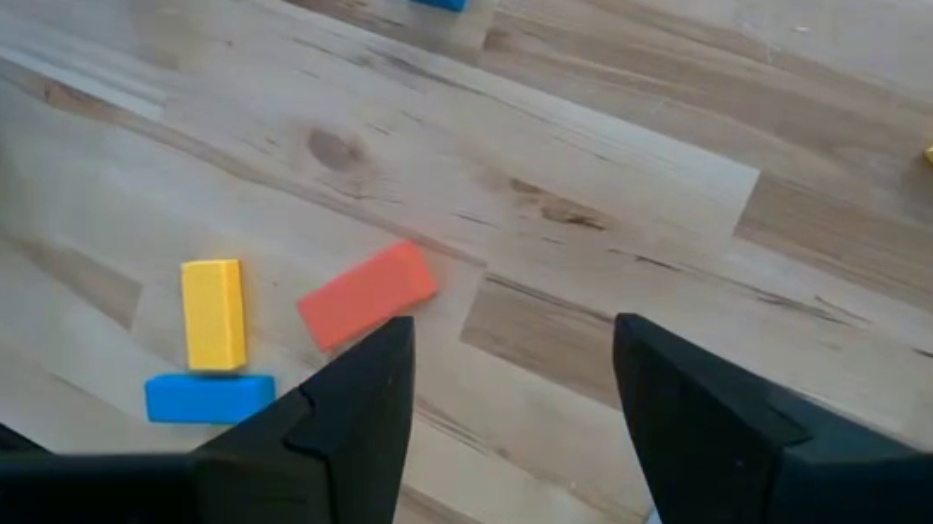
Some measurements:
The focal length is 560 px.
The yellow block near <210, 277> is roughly 3.1 cm across.
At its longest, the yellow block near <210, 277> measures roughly 5.9 cm.
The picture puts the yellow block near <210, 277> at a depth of 30.3 cm.
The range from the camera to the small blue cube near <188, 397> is 31.2 cm.
